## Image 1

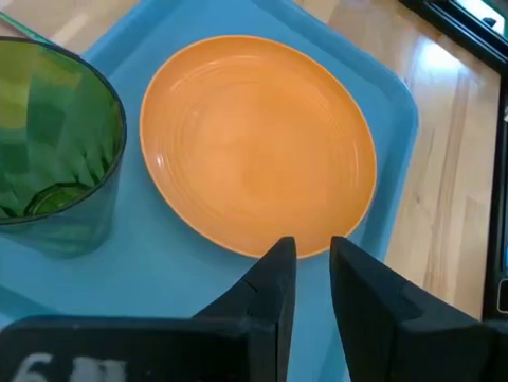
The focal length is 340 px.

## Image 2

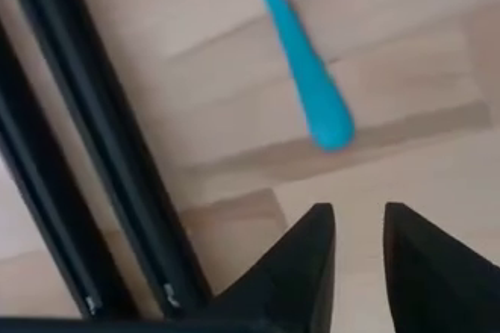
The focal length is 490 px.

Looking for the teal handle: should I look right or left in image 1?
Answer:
left
